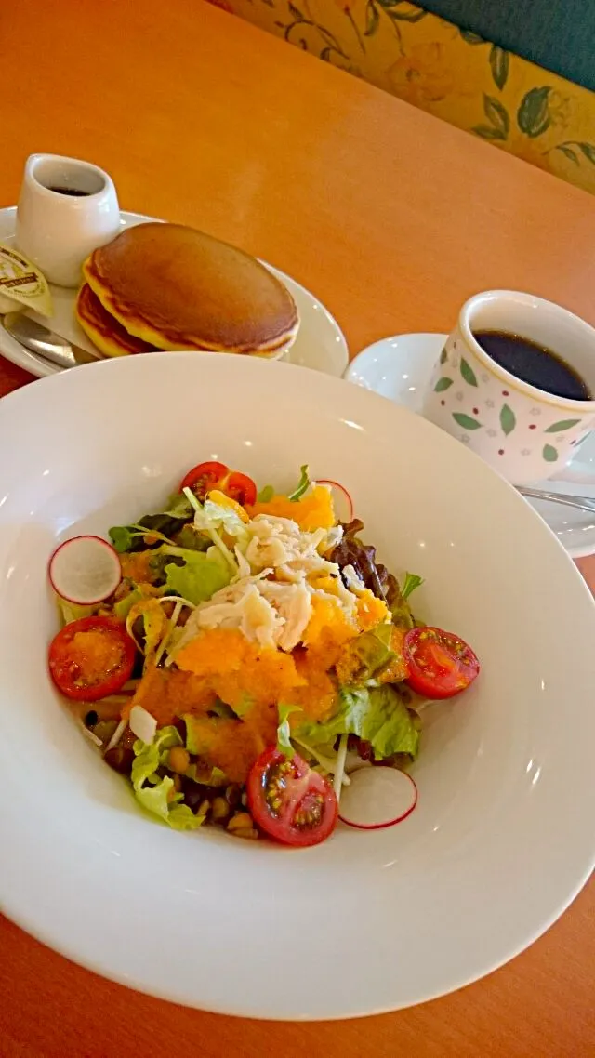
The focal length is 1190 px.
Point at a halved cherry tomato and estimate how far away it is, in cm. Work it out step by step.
Location: (290, 799)
Edges: (257, 760), (324, 838)
Apparent size = sqrt((324 - 257)^2 + (838 - 760)^2) = 103 px
Real size: about 3.1 cm
Distance = focal length * real size / apparent size = 1190 * 3.1 / 103 = 35.8 cm
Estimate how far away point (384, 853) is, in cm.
34.8
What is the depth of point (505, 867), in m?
0.340
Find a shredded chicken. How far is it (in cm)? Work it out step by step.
Location: (275, 584)
Edges: (176, 650), (341, 534)
Apparent size = sqrt((341 - 176)^2 + (650 - 534)^2) = 202 px
Real size: about 6.6 cm
Distance = focal length * real size / apparent size = 1190 * 6.6 / 202 = 38.9 cm
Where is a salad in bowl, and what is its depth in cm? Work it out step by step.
Location: (252, 660)
Edges: (59, 546), (417, 752)
Apparent size = sqrt((417 - 59)^2 + (752 - 546)^2) = 413 px
Real size: about 13.4 cm
Distance = focal length * real size / apparent size = 1190 * 13.4 / 413 = 38.6 cm
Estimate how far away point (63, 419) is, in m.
0.394
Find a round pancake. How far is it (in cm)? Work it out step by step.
Location: (190, 291)
Edges: (85, 261), (297, 324)
Apparent size = sqrt((297 - 85)^2 + (324 - 261)^2) = 221 px
Real size: about 8.7 cm
Distance = focal length * real size / apparent size = 1190 * 8.7 / 221 = 46.8 cm
